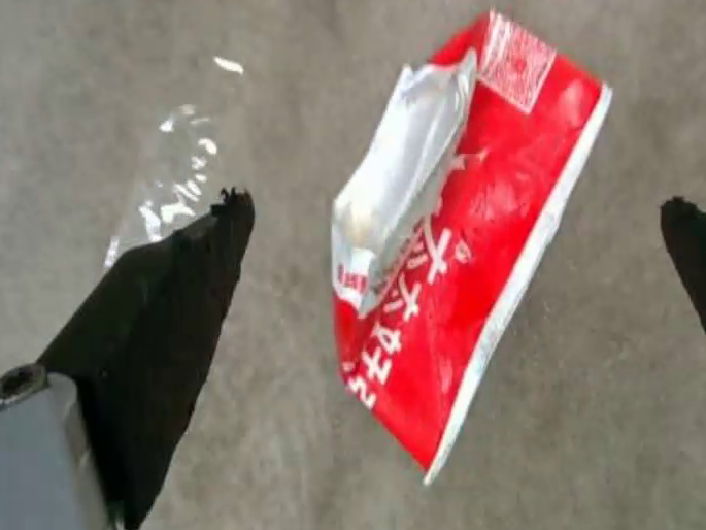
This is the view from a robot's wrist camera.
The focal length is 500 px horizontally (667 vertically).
**how wide the packet is?**
3.8 inches or so.

